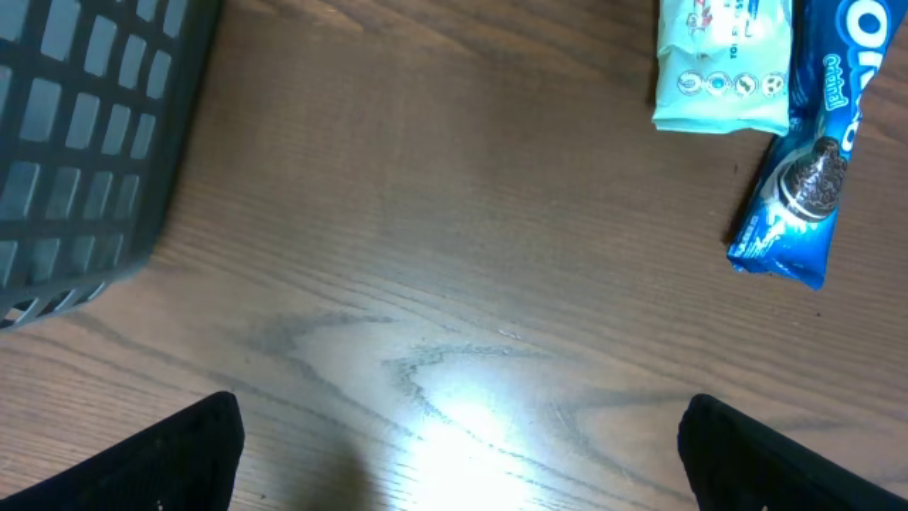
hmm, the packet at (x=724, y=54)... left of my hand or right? right
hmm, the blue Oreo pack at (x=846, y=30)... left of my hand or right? right
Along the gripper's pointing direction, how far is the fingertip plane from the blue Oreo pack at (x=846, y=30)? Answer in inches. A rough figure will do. roughly 8 inches
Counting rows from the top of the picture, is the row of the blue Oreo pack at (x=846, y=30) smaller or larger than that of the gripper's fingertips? smaller
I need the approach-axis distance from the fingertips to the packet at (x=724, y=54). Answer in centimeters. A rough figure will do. roughly 21 centimeters
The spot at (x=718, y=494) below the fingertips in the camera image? yes
